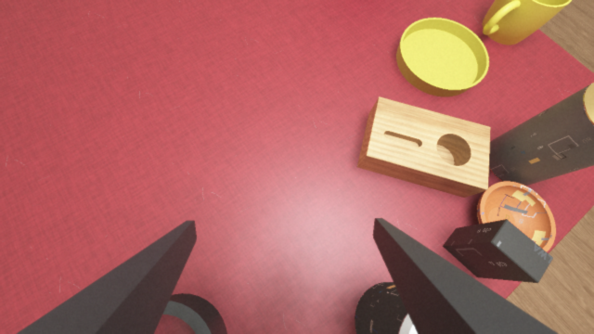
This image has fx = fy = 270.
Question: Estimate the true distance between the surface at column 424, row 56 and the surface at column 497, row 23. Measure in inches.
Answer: 4.5

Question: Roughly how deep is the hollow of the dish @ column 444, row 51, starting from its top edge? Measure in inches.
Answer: 0.6

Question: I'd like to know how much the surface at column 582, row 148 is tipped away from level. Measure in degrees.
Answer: 90

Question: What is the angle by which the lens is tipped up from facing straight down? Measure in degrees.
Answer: 19

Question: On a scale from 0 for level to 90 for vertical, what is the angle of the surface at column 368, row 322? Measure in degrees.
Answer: 90

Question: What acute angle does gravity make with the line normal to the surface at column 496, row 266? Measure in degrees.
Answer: 90

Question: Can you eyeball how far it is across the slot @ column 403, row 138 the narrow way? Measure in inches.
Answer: 0.4

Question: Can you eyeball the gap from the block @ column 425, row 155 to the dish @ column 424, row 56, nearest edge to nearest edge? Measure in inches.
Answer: 2.0

